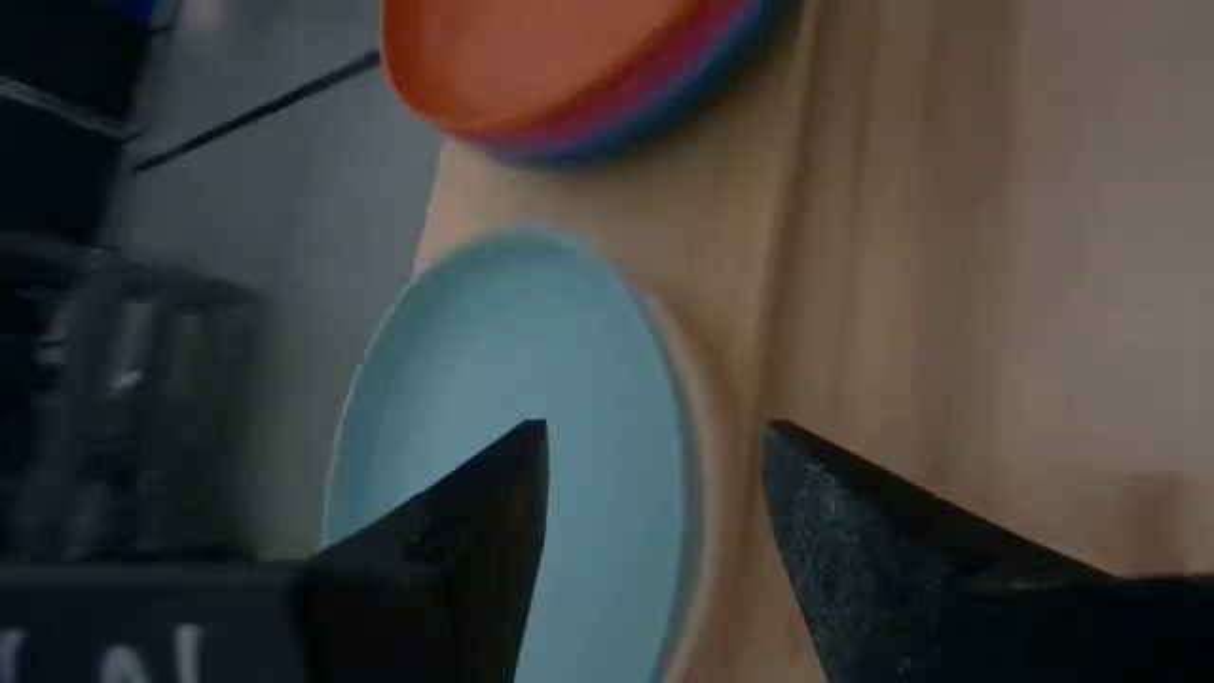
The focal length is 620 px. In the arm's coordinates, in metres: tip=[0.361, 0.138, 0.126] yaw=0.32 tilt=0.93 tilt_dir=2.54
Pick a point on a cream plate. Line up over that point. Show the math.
Cream plate: pixel (714, 479)
Going straight down, the gripper lands at: (886, 505)
Offset right in the picture: about -0.030 m
Offset up in the picture: about 0.005 m
Picture right, in the arm's axes = (cos(yaw), sin(yaw)) = (cos(0.32), sin(0.32)) = (0.949, 0.315)
Picture up, in the arm's axes = (-sin(yaw), cos(yaw)) = (-0.315, 0.949)
Move = offset right * picture right + offset up * picture up = -0.030 * (0.949, 0.315) + 0.005 * (-0.315, 0.949) = (-0.030, -0.005) m
Goal = tip + move = (0.361, 0.138) + (-0.030, -0.005) = (0.331, 0.133) m
Length of the move = sqrt((-0.030)^2 + (-0.005)^2) = 0.030 m
Lined up before the move (within 0.02 m)? 0.030 >= 0.02, so no
